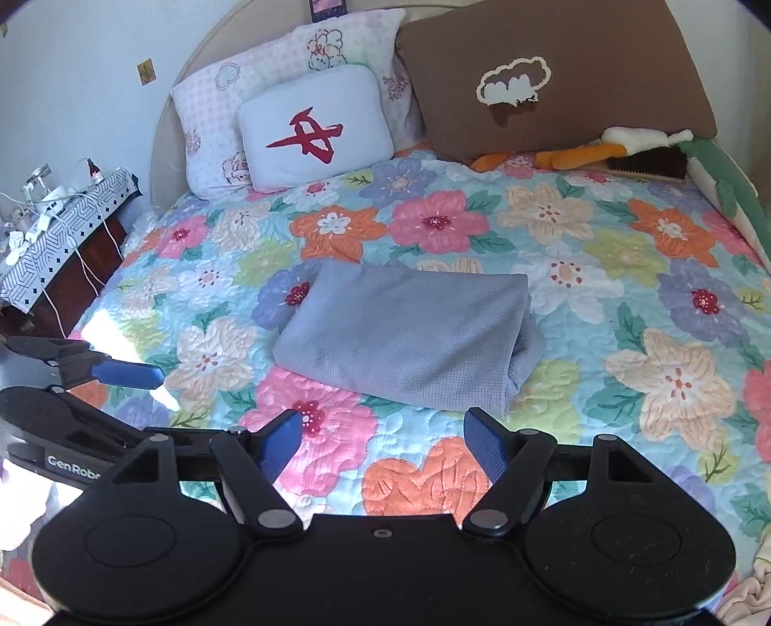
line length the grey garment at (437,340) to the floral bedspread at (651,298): 30.1 centimeters
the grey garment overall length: 28.4 centimeters
